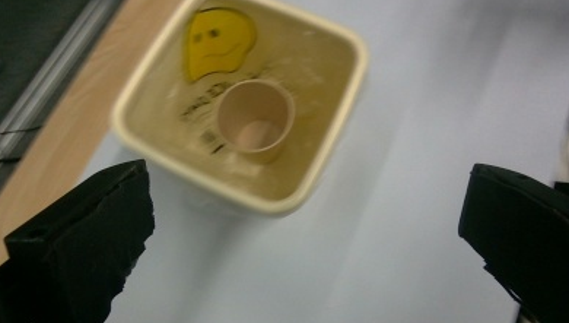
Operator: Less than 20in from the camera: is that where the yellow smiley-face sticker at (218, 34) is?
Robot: Yes.
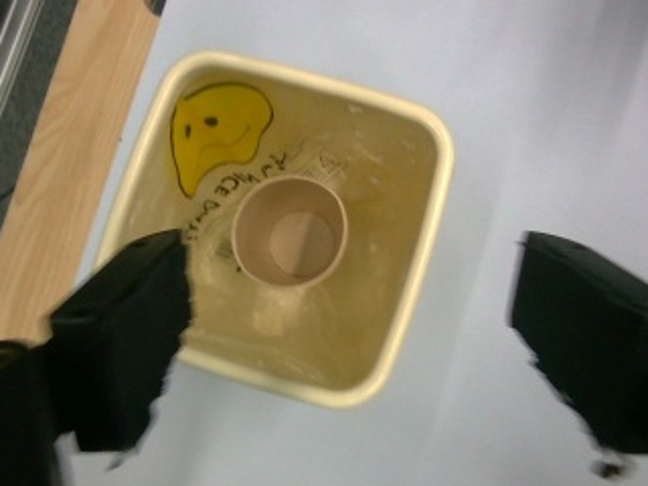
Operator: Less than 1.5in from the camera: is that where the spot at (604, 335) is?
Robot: No.
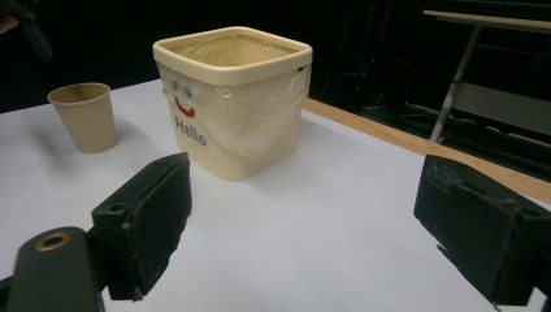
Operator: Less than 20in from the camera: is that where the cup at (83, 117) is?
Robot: Yes.
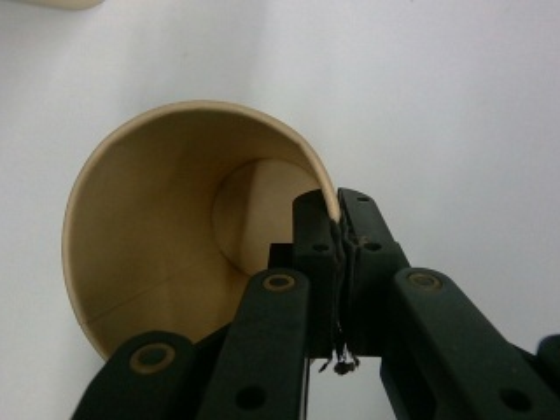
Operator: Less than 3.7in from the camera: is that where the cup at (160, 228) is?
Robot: No.
